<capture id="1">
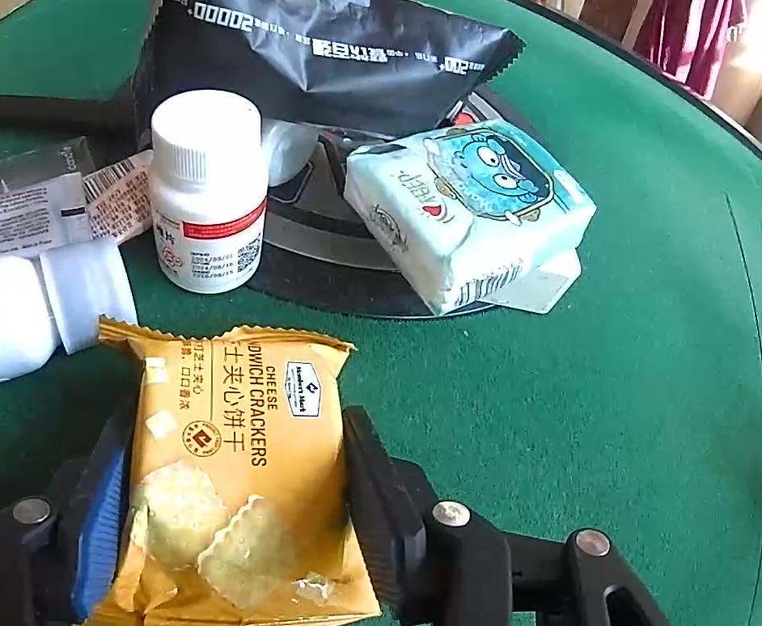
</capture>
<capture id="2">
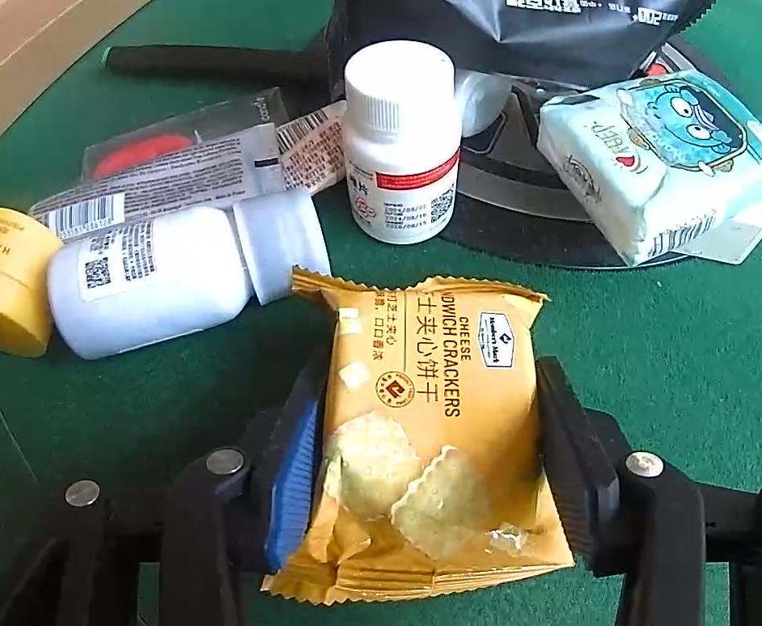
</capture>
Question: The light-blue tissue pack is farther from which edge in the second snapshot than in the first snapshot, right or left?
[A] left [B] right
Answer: [A] left

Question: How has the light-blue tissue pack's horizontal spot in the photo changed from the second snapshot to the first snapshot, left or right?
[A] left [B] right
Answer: [A] left

